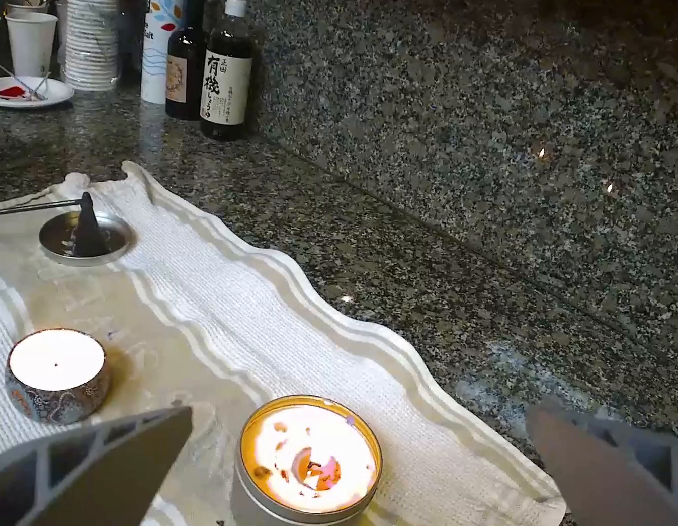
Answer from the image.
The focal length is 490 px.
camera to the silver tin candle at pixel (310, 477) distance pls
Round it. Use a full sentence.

The silver tin candle at pixel (310, 477) has a depth from the camera of 25 centimetres.

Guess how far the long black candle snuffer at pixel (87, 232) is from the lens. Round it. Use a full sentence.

The camera is separated from the long black candle snuffer at pixel (87, 232) by 46 centimetres.

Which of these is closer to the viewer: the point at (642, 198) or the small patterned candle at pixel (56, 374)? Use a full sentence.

Of the point at (642, 198) and the small patterned candle at pixel (56, 374), the camera is closer to the small patterned candle at pixel (56, 374).

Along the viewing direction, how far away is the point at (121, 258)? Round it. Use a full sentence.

Along the camera's viewing axis, the point at (121, 258) is 45 centimetres out.

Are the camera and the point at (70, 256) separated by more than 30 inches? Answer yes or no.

no

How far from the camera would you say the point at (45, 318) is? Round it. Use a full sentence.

Measured from the camera, the point at (45, 318) is 36 centimetres away.

